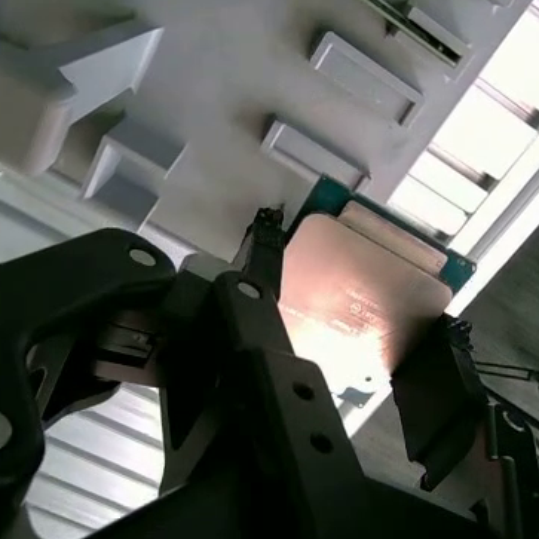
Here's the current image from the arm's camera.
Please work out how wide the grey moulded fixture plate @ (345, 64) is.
1.9 cm
